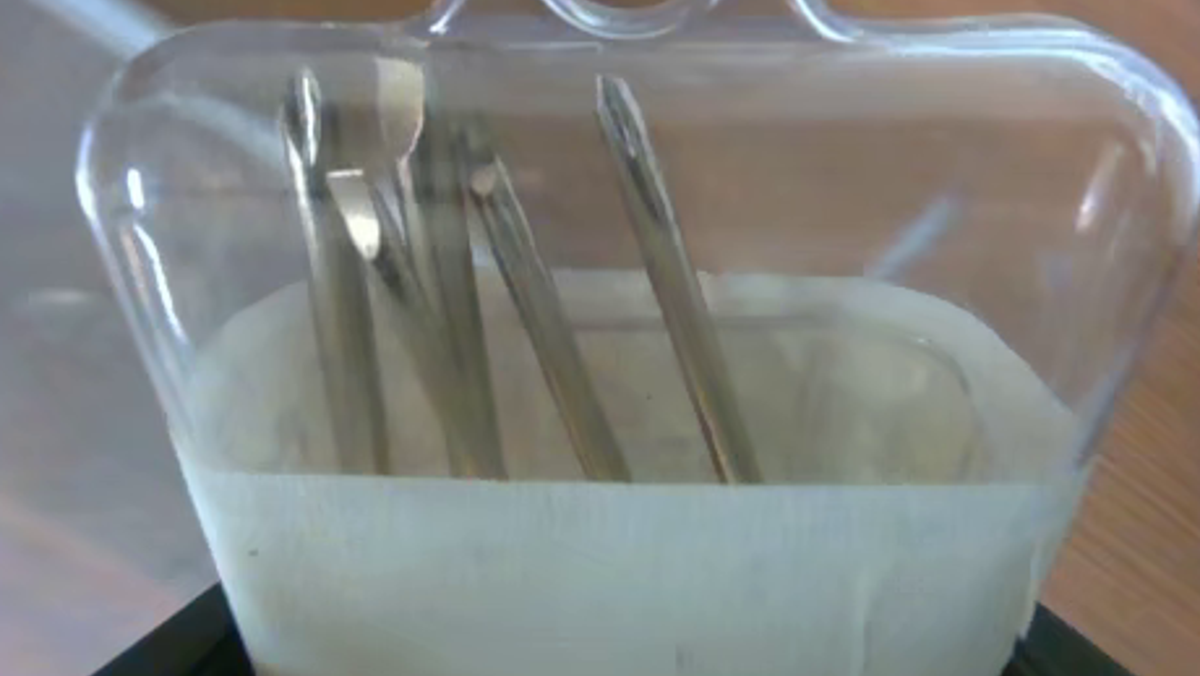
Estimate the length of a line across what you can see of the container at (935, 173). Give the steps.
Actual size ≈ 35.0 cm
Edge pixels: (105, 257), (1183, 252)
Apparent size = √((1183 - 105)² + (257 - 252)²) = 1078 px
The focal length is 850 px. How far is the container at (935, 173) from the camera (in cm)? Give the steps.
Distance = focal length · actual size / apparent size = 850 · 35.0 / 1078 = 27.6 cm
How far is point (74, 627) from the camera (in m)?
0.280
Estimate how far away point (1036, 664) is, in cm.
6.3
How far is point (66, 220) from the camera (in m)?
0.260
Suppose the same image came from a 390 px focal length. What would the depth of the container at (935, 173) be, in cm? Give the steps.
Distance = focal length · actual size / apparent size = 390 · 35.0 / 1078 = 12.7 cm
